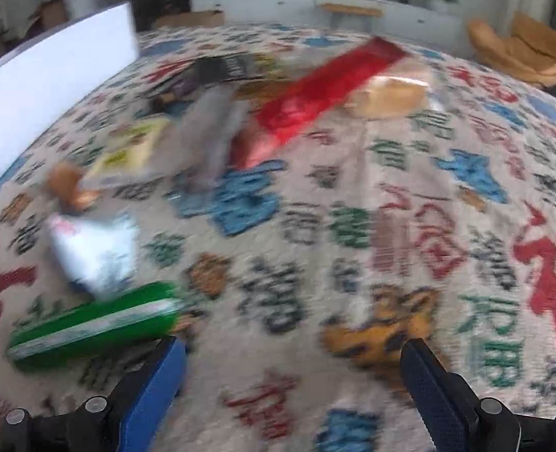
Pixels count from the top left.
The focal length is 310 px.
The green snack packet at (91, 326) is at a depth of 4.0 inches.
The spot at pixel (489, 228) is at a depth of 6.2 inches.
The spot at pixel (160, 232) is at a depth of 6.2 inches.
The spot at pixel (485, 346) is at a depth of 4.3 inches.
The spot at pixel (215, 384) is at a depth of 4.2 inches.
